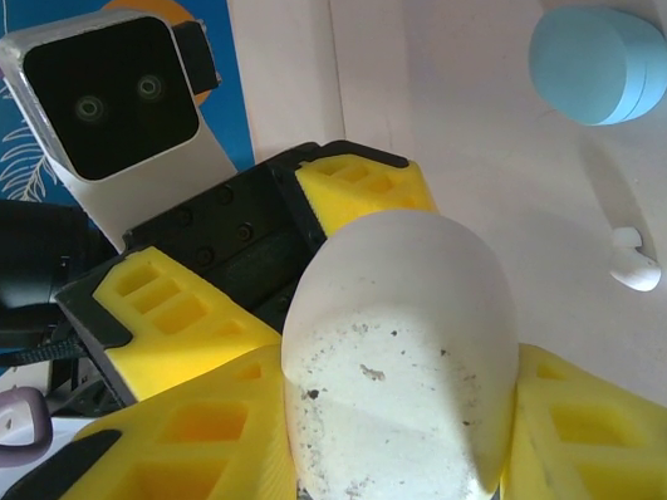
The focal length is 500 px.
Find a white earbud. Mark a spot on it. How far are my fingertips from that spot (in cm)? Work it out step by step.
Where the fingertips would meet: at (400, 376), depth: about 9.4 cm
White earbud: at (634, 269), depth: about 19.6 cm
Forward = object depth - fingertip depth = 19.6 - 9.4 = 10.2 cm
Right of the fingertips: about 9.5 cm
Down from the fingertips: about -0.6 cm
Distance = sqrt(forward^2 + right^2 + down^2) = sqrt(10.2^2 + 9.5^2 + (-0.6)^2) = 14.0 cm
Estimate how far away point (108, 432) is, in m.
0.06
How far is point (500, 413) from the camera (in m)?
0.07
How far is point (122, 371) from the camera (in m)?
0.10
